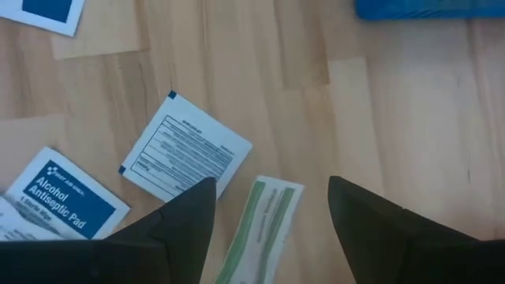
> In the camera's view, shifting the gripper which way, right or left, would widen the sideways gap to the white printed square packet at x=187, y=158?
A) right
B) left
A
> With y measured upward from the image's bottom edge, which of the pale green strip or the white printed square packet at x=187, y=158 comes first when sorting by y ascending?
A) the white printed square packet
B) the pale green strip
B
